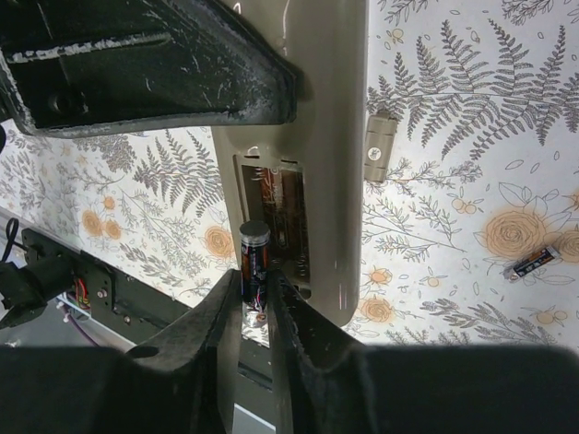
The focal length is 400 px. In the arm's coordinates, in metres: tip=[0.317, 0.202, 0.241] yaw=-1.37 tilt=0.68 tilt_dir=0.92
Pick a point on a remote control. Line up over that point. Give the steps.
Remote control: pixel (336, 184)
Going straight down, the gripper lands at: (386, 154)
Error right in the image ≈ 0.032 m (measured parallel to the ground, though from here the point appears left of the landing spot)
Error up in the image ≈ 0.040 m (measured parallel to the ground, though from here the point appears below the landing spot)
Image right, in the arm's axes = (cos(yaw), sin(yaw)) = (cos(-1.37), sin(-1.37)) = (0.199, -0.980)
Image up, in the arm's axes = (-sin(yaw), cos(yaw)) = (0.980, 0.199)
Move = error right × image right + error up × image up = 0.032 × (0.199, -0.980) + 0.040 × (0.980, 0.199) = (0.046, -0.023) m
Goal = tip + move = (0.317, 0.202) + (0.046, -0.023) = (0.363, 0.179) m
Length of the move = √(0.046² + (-0.023)²) = 0.051 m
Lined up to begin with (within 0.02 m)? 0.051 ≥ 0.02, so no
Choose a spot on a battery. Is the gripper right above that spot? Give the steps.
Battery: pixel (254, 251)
Going straight down, the gripper lands at: (386, 154)
Error right in the image ≈ 0.006 m (measured parallel to the ground, though from here the point appears left of the landing spot)
Error up in the image ≈ 0.015 m (measured parallel to the ground, though from here the point appears below the landing spot)
Image right, in the arm's axes = (cos(yaw), sin(yaw)) = (cos(-1.37), sin(-1.37)) = (0.199, -0.980)
Image up, in the arm's axes = (-sin(yaw), cos(yaw)) = (0.980, 0.199)
Move = error right × image right + error up × image up = 0.006 × (0.199, -0.980) + 0.015 × (0.980, 0.199) = (0.016, -0.003) m
Goal = tip + move = (0.317, 0.202) + (0.016, -0.003) = (0.333, 0.199) m
Length of the move = √(0.016² + (-0.003)²) = 0.016 m
Lined up (within 0.02 m)? 0.016 < 0.02, so yes
